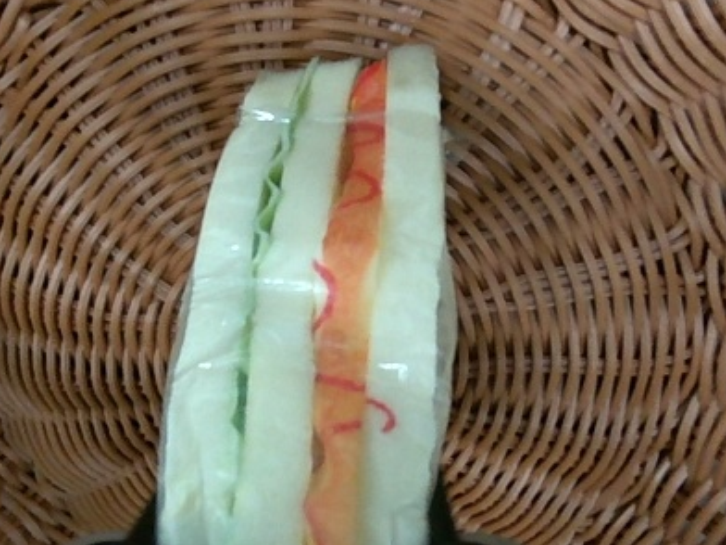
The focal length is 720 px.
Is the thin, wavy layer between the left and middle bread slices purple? No, it's green.
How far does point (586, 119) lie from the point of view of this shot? 17.7 cm.
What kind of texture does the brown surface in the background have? It has a woven wicker texture, with strands curving around in rows.
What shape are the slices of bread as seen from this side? They look like long, narrow strips.
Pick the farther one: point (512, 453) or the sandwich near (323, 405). Point (512, 453).
